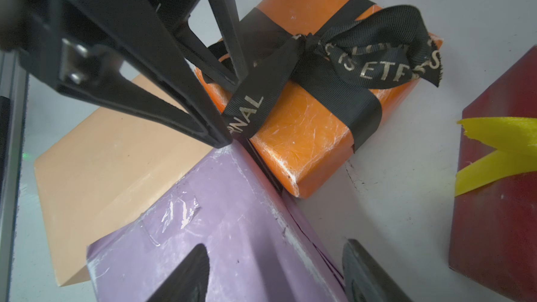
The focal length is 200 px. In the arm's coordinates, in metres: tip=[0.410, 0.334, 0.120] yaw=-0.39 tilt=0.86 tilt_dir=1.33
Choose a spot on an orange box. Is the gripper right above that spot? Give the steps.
Orange box: at (303, 125)
Going straight down, the gripper lands at: (266, 244)
Error right in the image ≈ 0.027 m
Error up in the image ≈ 0.072 m
Image right, in the arm's axes = (cos(yaw), sin(yaw)) = (cos(-0.39), sin(-0.39)) = (0.925, -0.380)
Image up, in the arm's axes = (-sin(yaw), cos(yaw)) = (0.380, 0.925)
Move = error right × image right + error up × image up = 0.027 × (0.925, -0.380) + 0.072 × (0.380, 0.925) = (0.052, 0.056) m
New position = tip + move = (0.410, 0.334) + (0.052, 0.056) = (0.462, 0.390) m
Distance to move = √(0.052² + 0.056²) = 0.076 m
Lined up (within 0.02 m)? 0.076 ≥ 0.02, so no
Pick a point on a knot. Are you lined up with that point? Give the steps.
Knot: at (309, 41)
Going straight down, the gripper lands at: (266, 244)
Error right in the image ≈ 0.036 m
Error up in the image ≈ 0.131 m
Image right, in the arm's axes = (cos(yaw), sin(yaw)) = (cos(-0.39), sin(-0.39)) = (0.925, -0.380)
Image up, in the arm's axes = (-sin(yaw), cos(yaw)) = (0.380, 0.925)
Move = error right × image right + error up × image up = 0.036 × (0.925, -0.380) + 0.131 × (0.380, 0.925) = (0.083, 0.107) m
New position = tip + move = (0.410, 0.334) + (0.083, 0.107) = (0.493, 0.441) m
Distance to move = √(0.083² + 0.107²) = 0.135 m
Lined up (within 0.02 m)? 0.135 ≥ 0.02, so no
